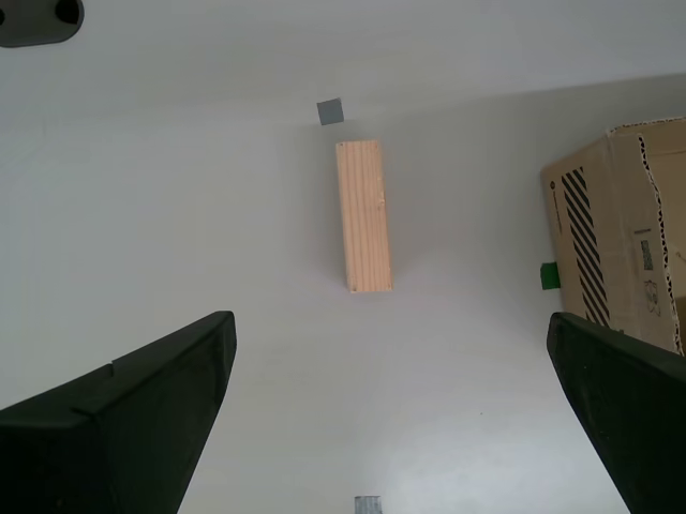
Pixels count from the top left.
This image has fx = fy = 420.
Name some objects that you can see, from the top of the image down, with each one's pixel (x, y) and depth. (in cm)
gray tape piece: [330, 111]; 40.7 cm
wooden block: [359, 163]; 34.4 cm
brown cardboard box: [616, 206]; 29.3 cm
green tape piece: [549, 273]; 40.4 cm

